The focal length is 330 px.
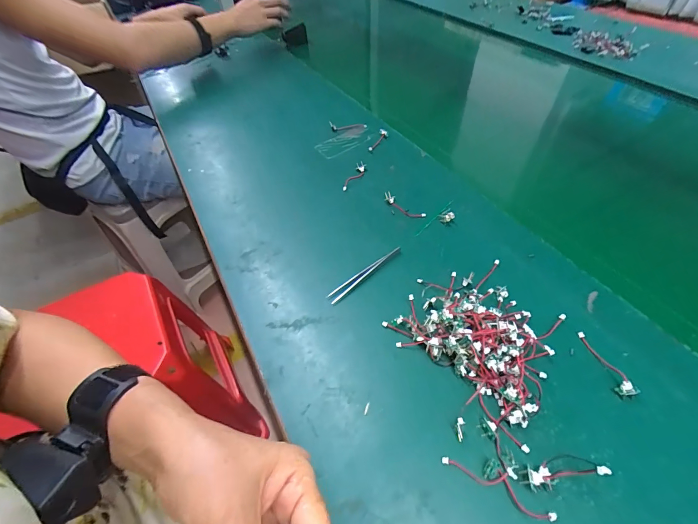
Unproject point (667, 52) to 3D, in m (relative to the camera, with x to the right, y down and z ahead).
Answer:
(0.827, -0.542, 0.860)

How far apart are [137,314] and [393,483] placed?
0.78m

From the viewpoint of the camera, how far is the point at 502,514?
232 millimetres

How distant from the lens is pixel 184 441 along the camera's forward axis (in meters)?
0.20

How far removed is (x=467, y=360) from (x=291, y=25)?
1093 mm

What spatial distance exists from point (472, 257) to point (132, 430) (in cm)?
34.8

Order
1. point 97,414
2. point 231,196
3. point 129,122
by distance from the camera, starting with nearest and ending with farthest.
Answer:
point 97,414, point 231,196, point 129,122

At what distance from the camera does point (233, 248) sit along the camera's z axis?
0.42 metres

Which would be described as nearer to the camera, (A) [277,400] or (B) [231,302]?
(A) [277,400]

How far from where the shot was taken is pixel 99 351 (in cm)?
28.1

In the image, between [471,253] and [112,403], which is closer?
[112,403]

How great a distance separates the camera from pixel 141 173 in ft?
3.14

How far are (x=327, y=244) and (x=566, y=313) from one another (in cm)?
26.6

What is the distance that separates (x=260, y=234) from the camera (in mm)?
436

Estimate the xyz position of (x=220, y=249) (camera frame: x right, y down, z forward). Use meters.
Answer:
(-0.163, -0.016, 0.420)

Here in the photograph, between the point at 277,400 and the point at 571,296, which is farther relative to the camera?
the point at 571,296

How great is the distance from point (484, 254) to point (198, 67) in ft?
2.90

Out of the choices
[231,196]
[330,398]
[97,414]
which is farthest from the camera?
[231,196]

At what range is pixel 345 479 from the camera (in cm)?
25.2

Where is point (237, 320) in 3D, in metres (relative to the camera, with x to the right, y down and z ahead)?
(-0.116, 0.061, 0.345)

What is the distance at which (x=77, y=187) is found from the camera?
37.41 inches

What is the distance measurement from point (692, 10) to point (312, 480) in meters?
2.43

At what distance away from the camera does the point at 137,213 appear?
102.3 cm
